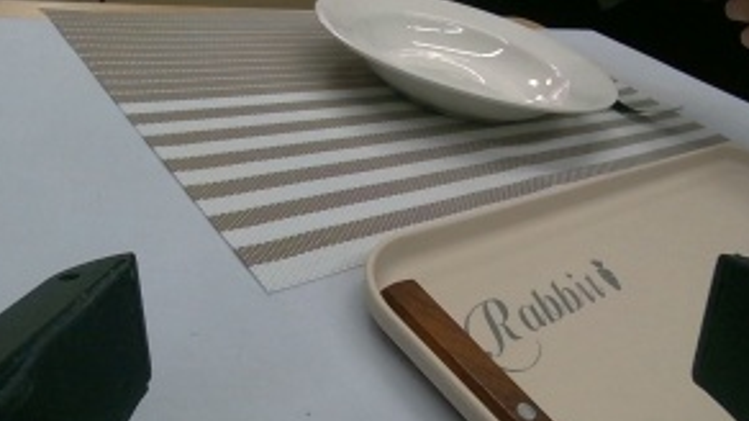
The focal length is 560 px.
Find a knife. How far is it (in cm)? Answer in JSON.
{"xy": [504, 399], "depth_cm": 16.5}
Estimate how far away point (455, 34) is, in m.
0.45
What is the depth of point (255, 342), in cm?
18.0
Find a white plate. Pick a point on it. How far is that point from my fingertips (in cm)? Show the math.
Where the fingertips would meet: at (408, 301), depth ≈ 11.4 cm
White plate: at (483, 68), depth ≈ 44.1 cm
Forward = object depth − fingertip depth = 44.1 − 11.4 = 32.7 cm
Right of the fingertips ≈ 8.7 cm
Down from the fingertips ≈ -16.4 cm
Straight-line distance = √(forward² + right² + down²) = √(32.7² + 8.7² + (-16.4)²) = 37.6 cm
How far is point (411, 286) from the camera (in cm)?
19.6
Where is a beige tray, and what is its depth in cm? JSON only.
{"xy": [616, 242], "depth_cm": 27.9}
